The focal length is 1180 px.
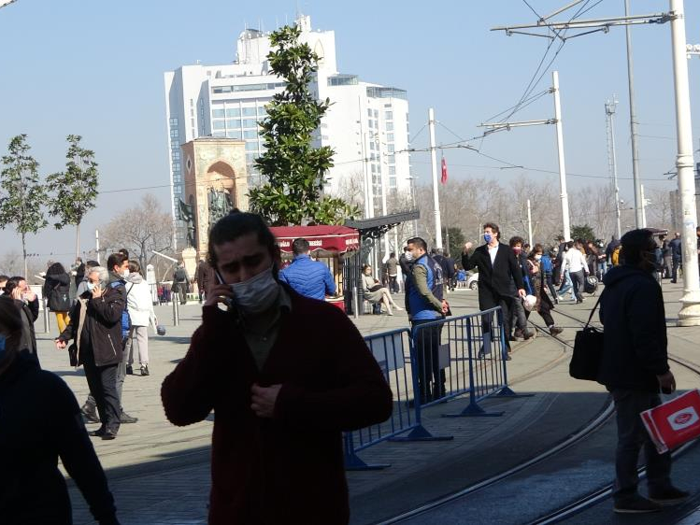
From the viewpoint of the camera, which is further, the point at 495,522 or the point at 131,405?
the point at 131,405

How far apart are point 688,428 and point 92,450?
4.08m

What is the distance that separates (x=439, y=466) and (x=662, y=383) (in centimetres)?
280

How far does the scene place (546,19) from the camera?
2209cm

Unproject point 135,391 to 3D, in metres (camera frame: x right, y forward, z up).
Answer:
(-2.99, 16.36, -1.80)

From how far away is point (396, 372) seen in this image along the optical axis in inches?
436

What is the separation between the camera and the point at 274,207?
1024 inches

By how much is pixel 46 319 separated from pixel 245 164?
4950 cm

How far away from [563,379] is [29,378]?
1126 cm

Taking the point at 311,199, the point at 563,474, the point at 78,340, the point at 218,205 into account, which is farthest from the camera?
the point at 218,205

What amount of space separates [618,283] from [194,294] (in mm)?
48560

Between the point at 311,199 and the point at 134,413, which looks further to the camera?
the point at 311,199

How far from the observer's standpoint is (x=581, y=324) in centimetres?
2289

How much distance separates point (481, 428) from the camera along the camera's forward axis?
11451 millimetres

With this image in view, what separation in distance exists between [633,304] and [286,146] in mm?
18637

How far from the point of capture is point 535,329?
21.9 meters

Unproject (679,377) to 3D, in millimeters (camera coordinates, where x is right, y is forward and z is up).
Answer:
(3812, 13665, -1334)

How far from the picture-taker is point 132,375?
1865 centimetres

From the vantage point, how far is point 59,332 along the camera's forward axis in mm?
28865

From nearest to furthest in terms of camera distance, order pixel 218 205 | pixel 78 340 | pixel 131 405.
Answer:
pixel 78 340 → pixel 131 405 → pixel 218 205

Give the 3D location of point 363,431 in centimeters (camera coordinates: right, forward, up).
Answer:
(11, 1006, -144)

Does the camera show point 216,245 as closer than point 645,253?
Yes

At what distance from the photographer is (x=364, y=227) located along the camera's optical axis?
31.6 m
